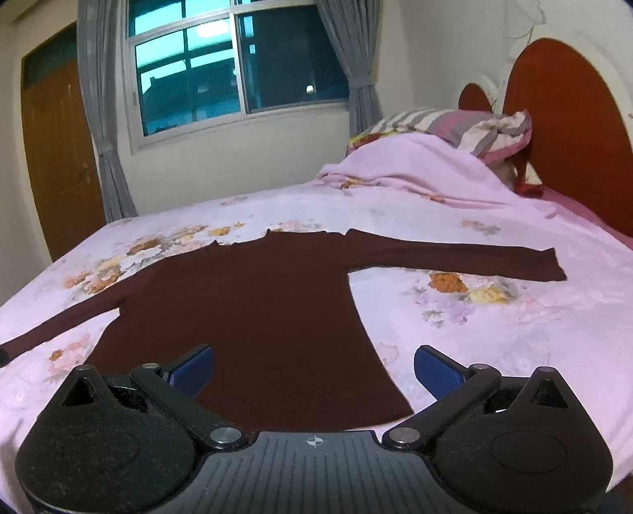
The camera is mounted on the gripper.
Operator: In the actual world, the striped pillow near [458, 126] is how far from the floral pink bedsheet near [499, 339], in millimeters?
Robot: Approx. 795 mm.
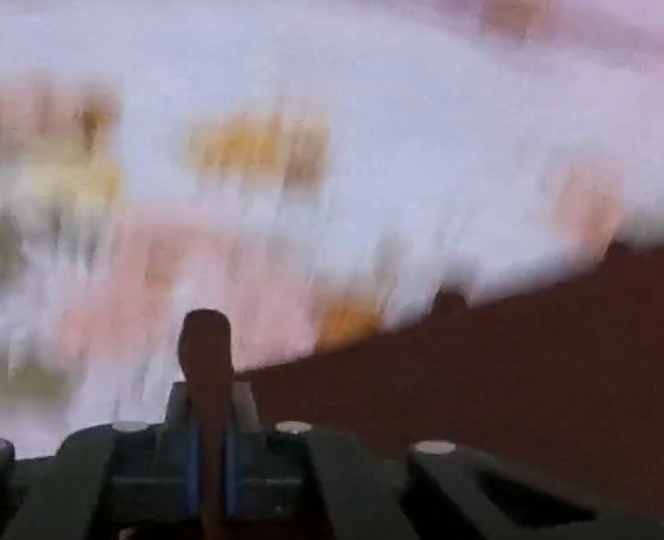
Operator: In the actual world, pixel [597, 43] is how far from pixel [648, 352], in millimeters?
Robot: Approx. 518 mm.
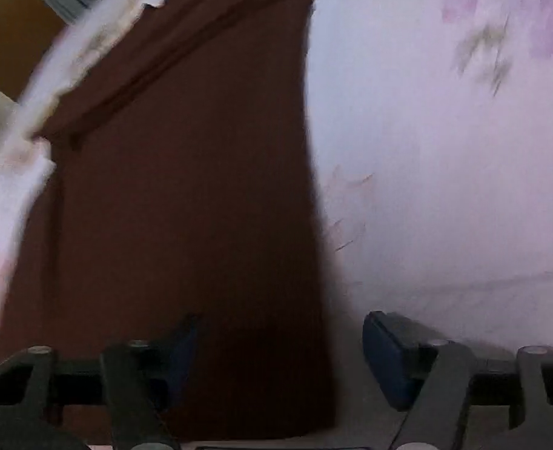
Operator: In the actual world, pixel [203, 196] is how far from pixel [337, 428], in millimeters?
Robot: Approx. 145 mm.
